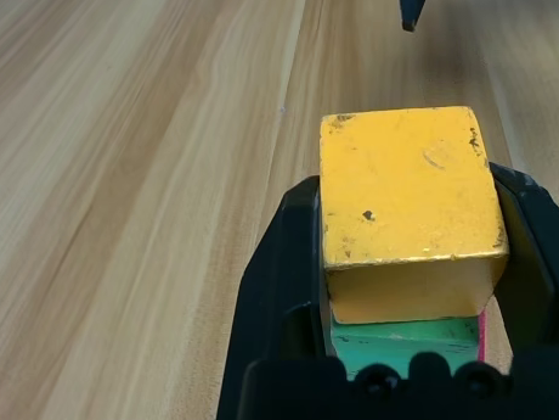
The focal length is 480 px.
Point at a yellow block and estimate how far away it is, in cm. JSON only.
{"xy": [416, 250], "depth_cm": 10.2}
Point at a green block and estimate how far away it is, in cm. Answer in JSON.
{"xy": [361, 345], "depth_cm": 12.7}
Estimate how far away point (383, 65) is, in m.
0.330
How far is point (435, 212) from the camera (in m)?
0.107
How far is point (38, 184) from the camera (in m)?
0.295
